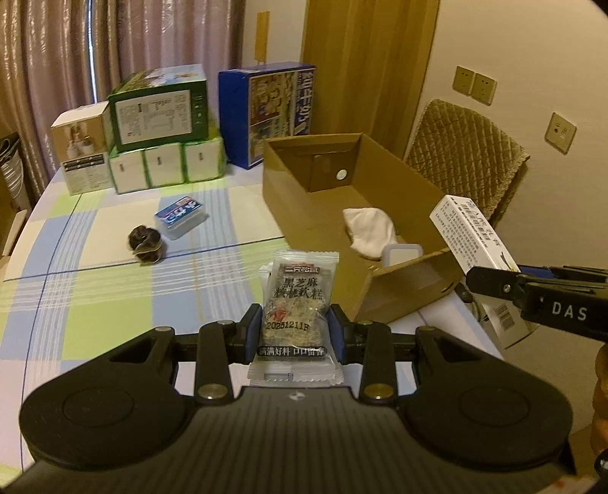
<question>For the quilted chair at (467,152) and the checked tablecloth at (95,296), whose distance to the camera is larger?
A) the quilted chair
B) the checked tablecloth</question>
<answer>A)</answer>
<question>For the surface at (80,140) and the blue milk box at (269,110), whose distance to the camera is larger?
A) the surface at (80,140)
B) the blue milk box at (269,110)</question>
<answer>B)</answer>
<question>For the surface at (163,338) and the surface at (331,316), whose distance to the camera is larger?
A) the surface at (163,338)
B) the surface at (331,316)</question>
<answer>B)</answer>
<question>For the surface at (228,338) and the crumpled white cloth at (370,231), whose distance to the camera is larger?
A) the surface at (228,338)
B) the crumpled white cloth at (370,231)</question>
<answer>B)</answer>
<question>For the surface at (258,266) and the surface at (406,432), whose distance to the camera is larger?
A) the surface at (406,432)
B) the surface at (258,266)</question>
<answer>B)</answer>
